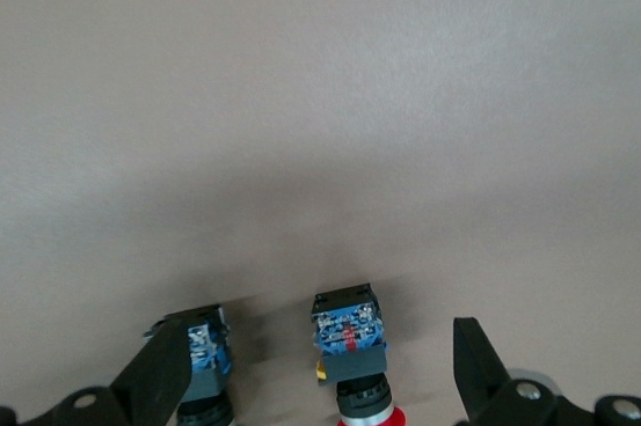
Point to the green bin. I'd need a view that shows the green bin, and this one doesn't.
Give the pixel coordinates of the red button. (351, 362)
